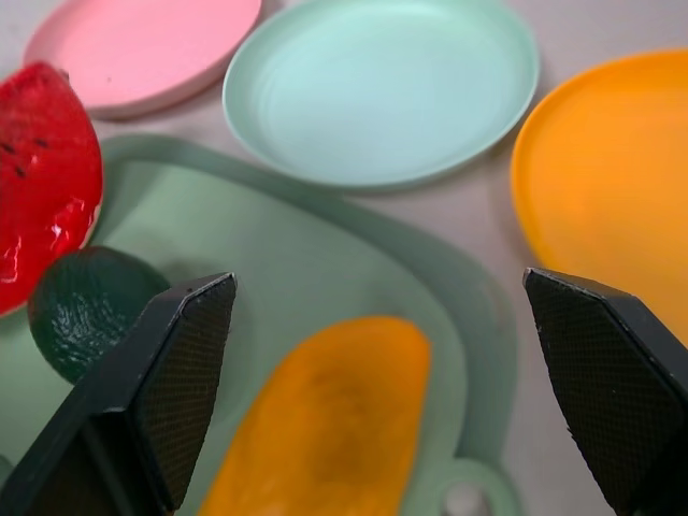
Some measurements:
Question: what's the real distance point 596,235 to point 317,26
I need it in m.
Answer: Estimated: 0.242 metres.

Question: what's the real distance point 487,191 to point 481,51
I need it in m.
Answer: Estimated: 0.111 metres.

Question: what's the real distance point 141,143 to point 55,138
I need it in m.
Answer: Estimated: 0.063 metres.

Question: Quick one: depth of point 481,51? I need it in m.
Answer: The camera is 0.270 metres from point 481,51.

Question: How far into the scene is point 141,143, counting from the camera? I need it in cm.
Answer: I'd say 28.7 centimetres.

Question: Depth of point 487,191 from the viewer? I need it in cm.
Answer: About 22.1 centimetres.

